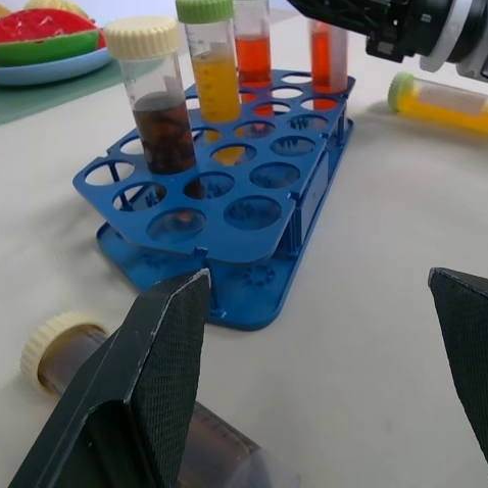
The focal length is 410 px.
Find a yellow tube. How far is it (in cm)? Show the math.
Position in the image: (455, 105)
Edges: (449, 129), (459, 88)
Apparent span = sqrt((459 - 449)**2 + (129 - 88)**2) = 42 px
True span ~ 3.4 cm
Depth = focal length * true span / apparent span = 410 * 3.4 / 42 = 33.2 cm
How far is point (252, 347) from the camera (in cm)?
18.9
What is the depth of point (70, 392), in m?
0.06
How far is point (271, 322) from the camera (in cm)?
19.9
